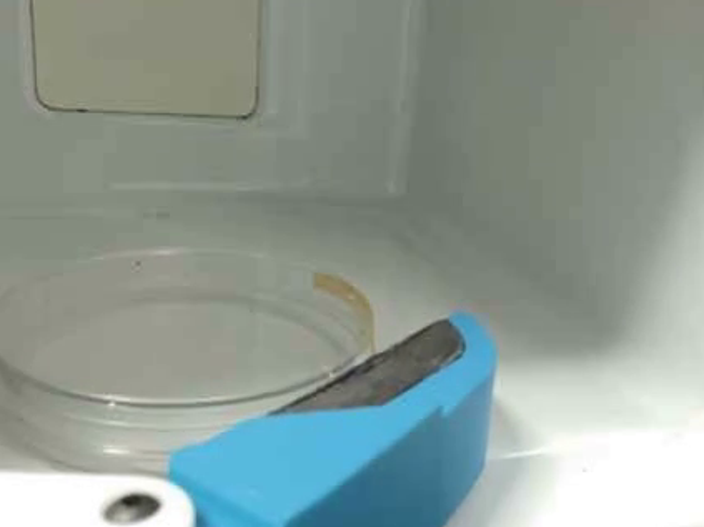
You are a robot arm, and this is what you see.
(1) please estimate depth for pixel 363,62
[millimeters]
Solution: about 366mm
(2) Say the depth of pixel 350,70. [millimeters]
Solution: about 366mm
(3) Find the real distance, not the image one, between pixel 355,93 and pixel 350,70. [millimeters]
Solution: about 12mm
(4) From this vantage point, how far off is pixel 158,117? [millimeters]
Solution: about 361mm
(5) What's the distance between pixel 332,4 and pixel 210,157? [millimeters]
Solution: about 94mm
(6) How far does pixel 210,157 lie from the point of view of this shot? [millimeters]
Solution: about 371mm
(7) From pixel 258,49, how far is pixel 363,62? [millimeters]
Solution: about 51mm
